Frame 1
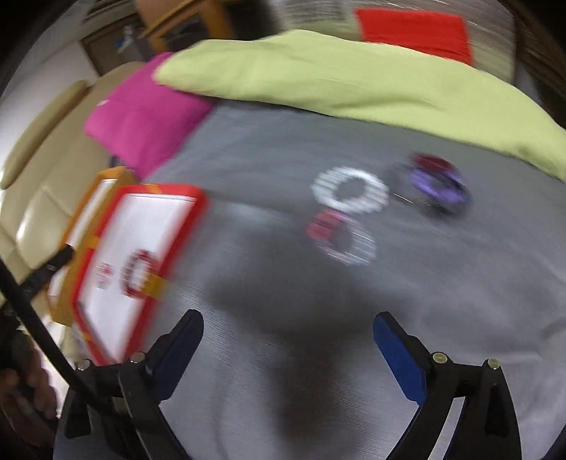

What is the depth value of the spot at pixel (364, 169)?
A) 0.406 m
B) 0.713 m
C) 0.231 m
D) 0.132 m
C
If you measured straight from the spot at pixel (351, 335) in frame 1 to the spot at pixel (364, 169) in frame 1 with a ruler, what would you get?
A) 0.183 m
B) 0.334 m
A
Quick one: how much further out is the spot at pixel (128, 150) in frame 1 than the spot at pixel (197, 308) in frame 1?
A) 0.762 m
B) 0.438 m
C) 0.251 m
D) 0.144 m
D
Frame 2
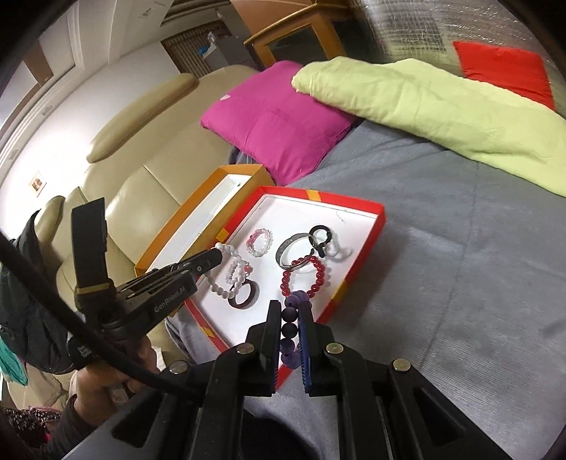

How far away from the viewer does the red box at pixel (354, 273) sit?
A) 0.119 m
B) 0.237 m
B
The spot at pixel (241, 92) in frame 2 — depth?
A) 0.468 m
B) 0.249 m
A
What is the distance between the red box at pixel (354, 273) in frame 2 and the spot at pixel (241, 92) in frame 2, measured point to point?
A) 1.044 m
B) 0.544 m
B
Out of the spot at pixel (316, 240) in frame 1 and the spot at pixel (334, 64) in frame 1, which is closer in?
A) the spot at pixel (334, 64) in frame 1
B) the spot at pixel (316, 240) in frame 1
B
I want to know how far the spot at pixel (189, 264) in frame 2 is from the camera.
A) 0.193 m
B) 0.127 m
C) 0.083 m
A
